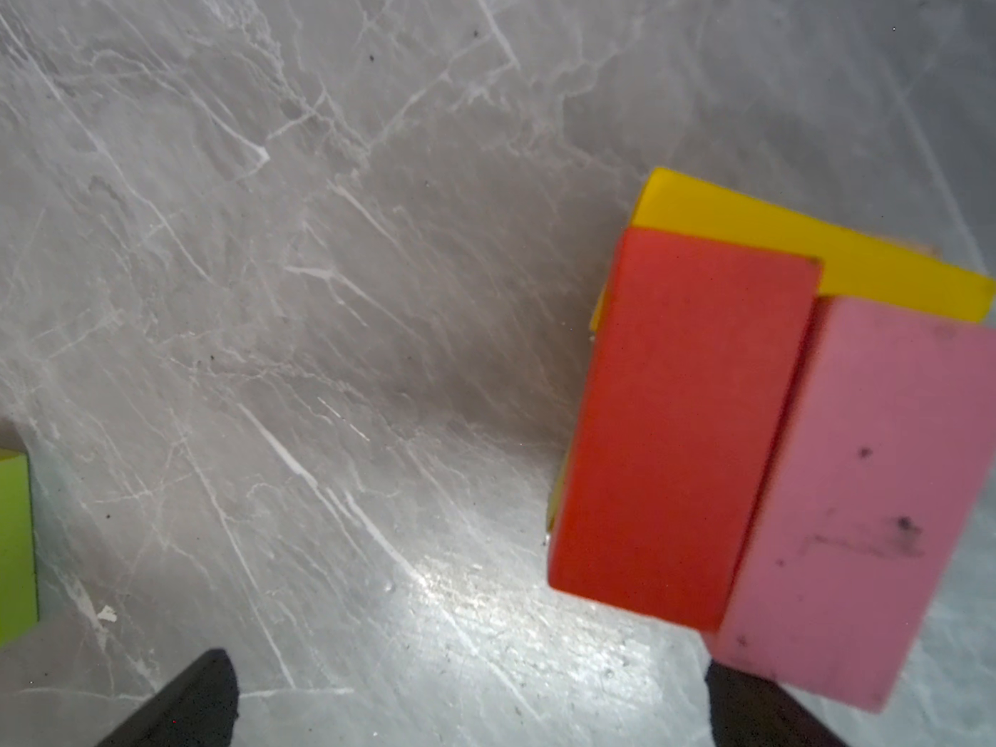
From the camera, how far is the red-orange block seen at (683, 490) (mm)?
80 millimetres.
Looking at this photo, what's the depth of the pink block seen at (868, 497) (mm)?
75 millimetres or so.
how far the yellow block seen at (840, 269) from the pink block seen at (868, 497)
Measure in mm.
Estimated: 37 millimetres.
Checking: how far is the tower from my camera right now (mm)?
That's 76 millimetres.
What's the z-distance of the yellow block seen at (840, 269) from the camera (mm)?
I'd estimate 84 millimetres.
